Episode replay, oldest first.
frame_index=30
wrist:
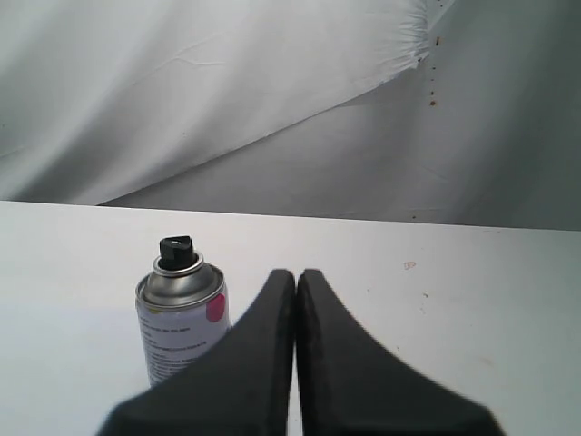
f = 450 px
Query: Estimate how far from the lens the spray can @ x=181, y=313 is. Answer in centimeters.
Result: 28.3 cm
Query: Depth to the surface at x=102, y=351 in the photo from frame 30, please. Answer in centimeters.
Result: 43.6 cm
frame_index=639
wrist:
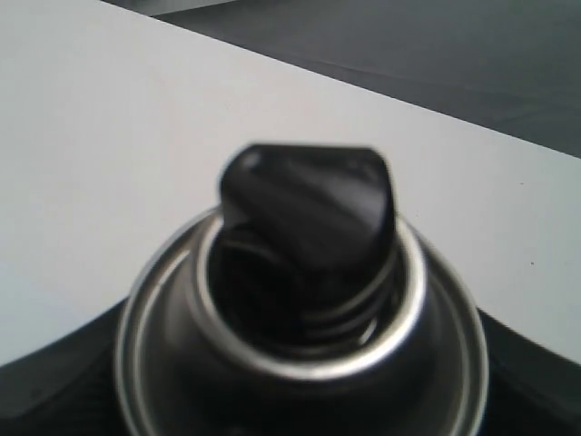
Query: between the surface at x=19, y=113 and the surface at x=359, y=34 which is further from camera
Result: the surface at x=359, y=34
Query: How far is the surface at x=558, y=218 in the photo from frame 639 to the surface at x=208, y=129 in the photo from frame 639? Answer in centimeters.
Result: 26.2 cm
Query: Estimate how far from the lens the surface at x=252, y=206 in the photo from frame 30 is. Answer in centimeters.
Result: 107.8 cm
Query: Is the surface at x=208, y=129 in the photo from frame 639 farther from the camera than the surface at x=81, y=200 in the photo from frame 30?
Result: no
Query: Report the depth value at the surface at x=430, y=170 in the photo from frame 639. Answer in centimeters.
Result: 33.1 cm
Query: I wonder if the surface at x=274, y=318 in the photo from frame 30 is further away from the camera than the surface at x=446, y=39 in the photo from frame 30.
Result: no
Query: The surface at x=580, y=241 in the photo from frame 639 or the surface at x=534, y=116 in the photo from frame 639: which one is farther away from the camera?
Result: the surface at x=534, y=116 in the photo from frame 639
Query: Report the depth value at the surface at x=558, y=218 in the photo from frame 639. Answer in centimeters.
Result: 29.9 cm
